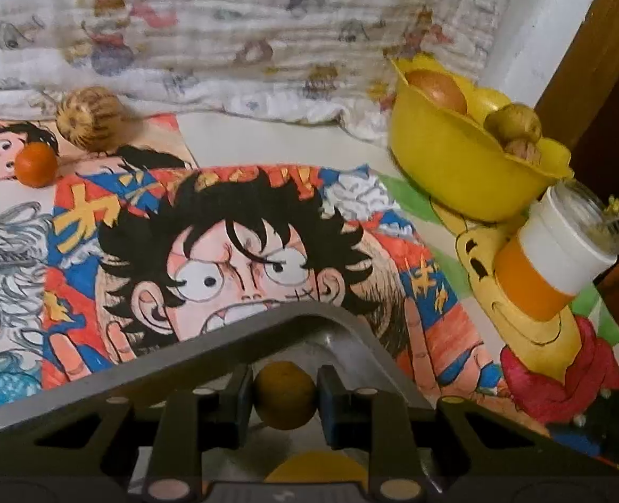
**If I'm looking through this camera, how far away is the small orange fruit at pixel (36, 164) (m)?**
0.222

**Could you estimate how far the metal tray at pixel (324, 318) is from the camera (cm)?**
22.4

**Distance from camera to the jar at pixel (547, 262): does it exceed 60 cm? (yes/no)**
no

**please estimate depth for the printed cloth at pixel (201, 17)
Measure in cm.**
28.4

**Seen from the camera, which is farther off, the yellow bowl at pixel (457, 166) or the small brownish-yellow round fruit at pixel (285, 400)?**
yellow bowl

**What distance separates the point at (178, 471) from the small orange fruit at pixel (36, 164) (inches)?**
10.0

